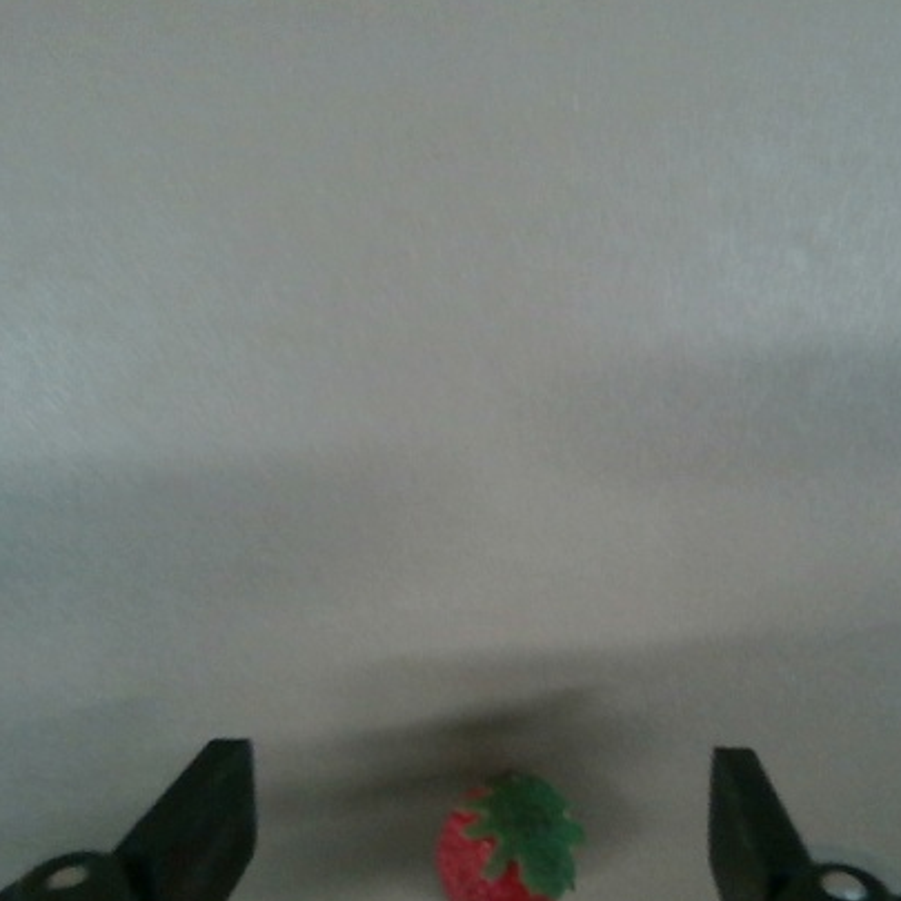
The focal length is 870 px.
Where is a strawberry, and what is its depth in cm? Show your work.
Pixel: (512, 835)
Opposite edges: (457, 808), (558, 898)
Apparent size = √((558 - 457)² + (898 - 808)²) = 135 px
True size ≈ 2.9 cm
Depth = focal length · true size / apparent size = 870 · 2.9 / 135 = 18.7 cm
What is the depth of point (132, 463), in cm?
19.3
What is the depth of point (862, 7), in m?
0.19
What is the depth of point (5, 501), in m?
0.19
